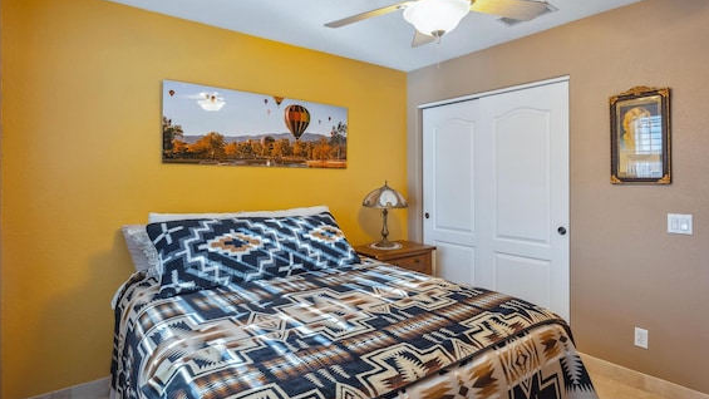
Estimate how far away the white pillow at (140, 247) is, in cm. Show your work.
Edges: (132, 224), (151, 275)
True size: about 31.1 cm
Size in pixels = sqrt((151 - 132)^2 + (275 - 224)^2) = 54 px
Focal length: about 390 px
Distance from the camera = focal length * true size / size in pixels = 390 * 31.1 / 54 = 224.6 cm
